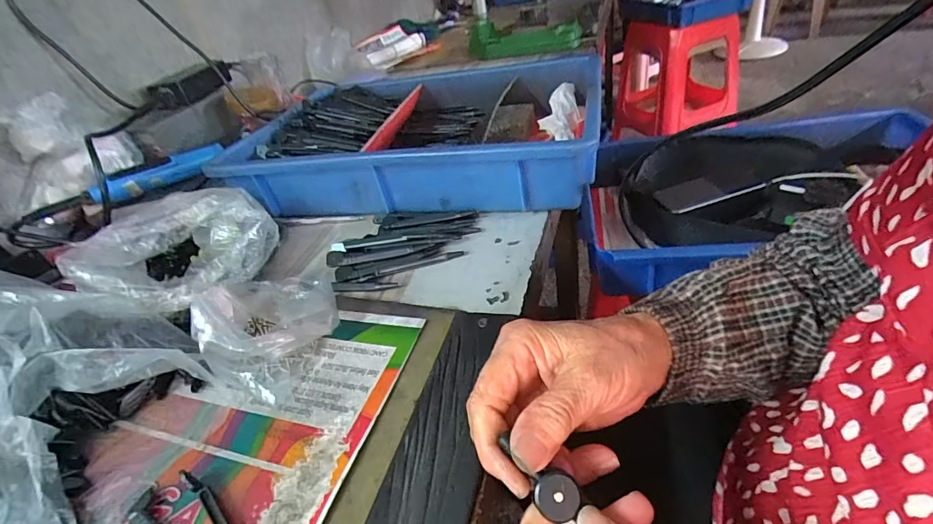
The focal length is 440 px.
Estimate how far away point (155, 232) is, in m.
0.371
